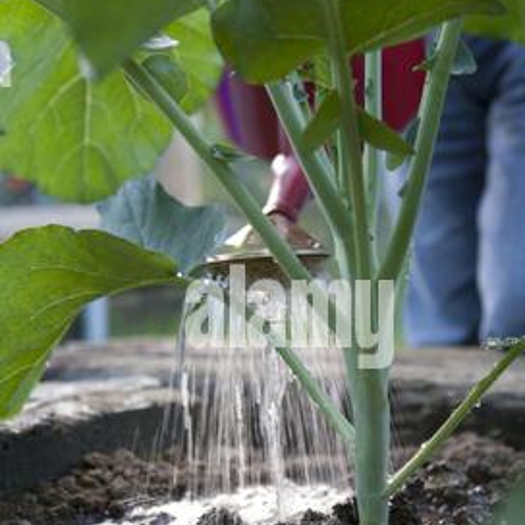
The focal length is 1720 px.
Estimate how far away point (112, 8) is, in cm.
70.7
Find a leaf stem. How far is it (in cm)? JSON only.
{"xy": [342, 89], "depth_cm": 84.6}
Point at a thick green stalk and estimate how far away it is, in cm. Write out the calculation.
Position in the image: (423, 149)
Endpoints: (390, 278), (456, 20)
Span in the image = √((456 − 390)² + (278 − 20)²) = 266 px
Physical span ≈ 14.2 cm
Depth = focal length × physical span / span in the image = 1720 × 14.2 / 266 = 91.8 cm
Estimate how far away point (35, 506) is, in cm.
120.1
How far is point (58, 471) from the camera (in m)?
1.279
